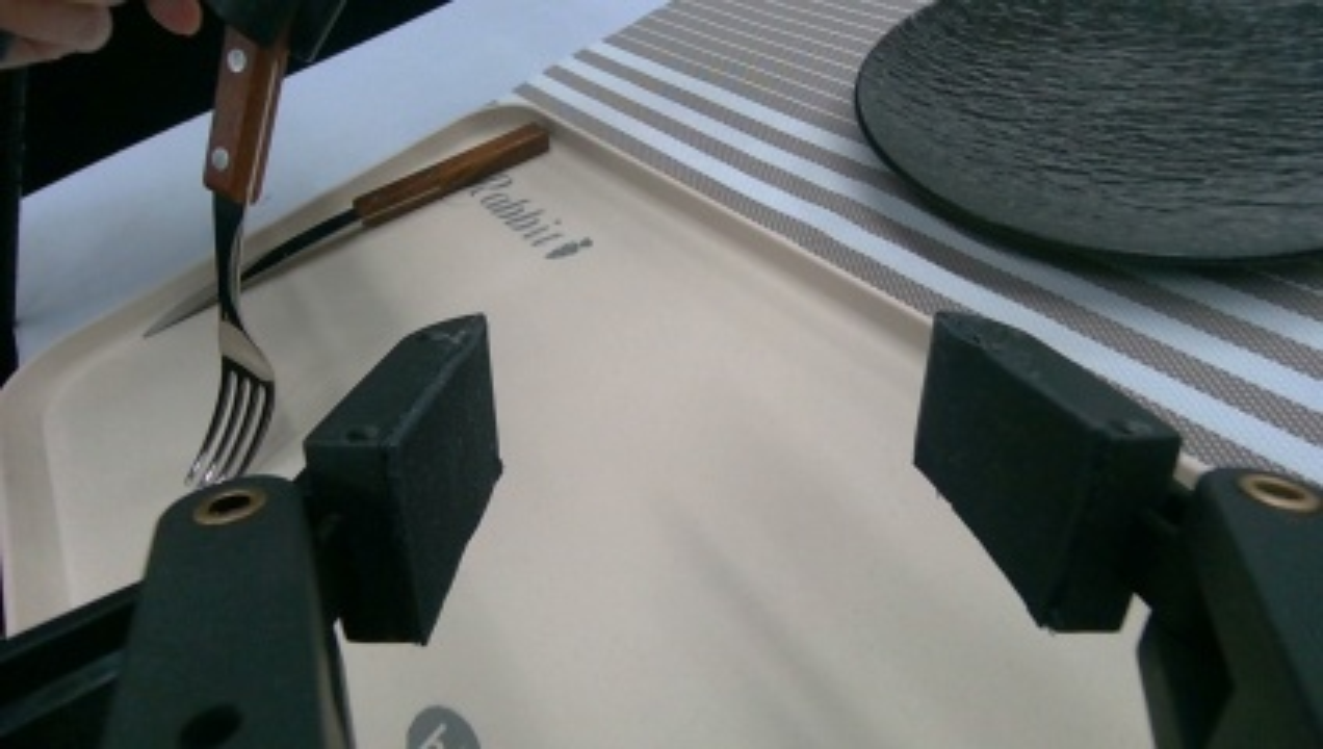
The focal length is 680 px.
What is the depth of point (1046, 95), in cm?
28.2
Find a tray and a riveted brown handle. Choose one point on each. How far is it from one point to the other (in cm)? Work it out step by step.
Tray: pixel (731, 588), depth ≈ 17.8 cm
Riveted brown handle: pixel (251, 76), depth ≈ 17.7 cm
Offset in the image plane ≈ 18.5 cm
Depth offset = 17.8 − 17.7 = 0.1 cm
Total distance = √(offset in the image plane² + depth offset²) = √(18.5² + 0.1²) = 18.5 cm
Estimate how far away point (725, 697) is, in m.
0.161
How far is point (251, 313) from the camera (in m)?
0.296
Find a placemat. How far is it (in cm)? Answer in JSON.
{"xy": [712, 88], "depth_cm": 35.6}
